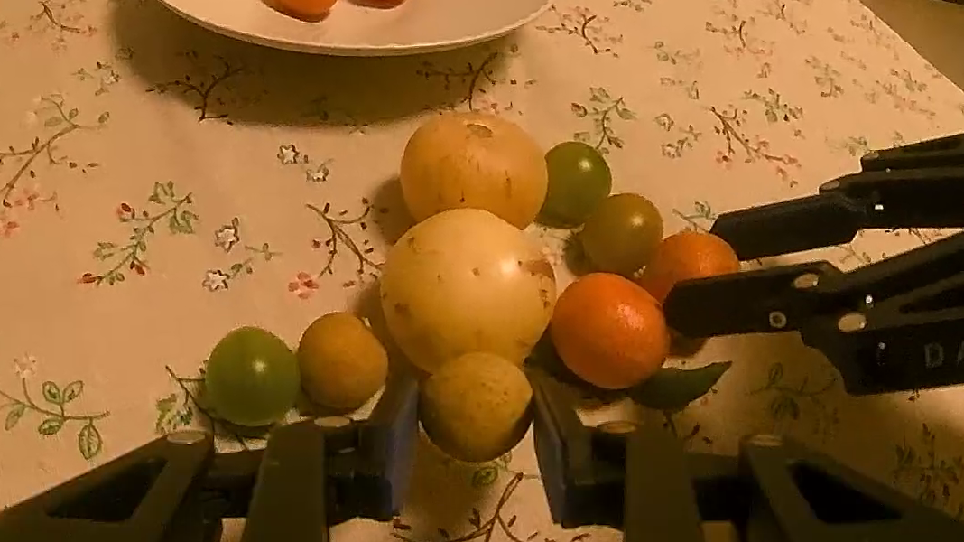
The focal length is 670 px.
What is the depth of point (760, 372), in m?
0.23
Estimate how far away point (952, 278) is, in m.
0.13
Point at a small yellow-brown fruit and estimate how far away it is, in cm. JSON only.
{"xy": [477, 405], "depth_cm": 15.0}
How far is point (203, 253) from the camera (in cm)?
21.6
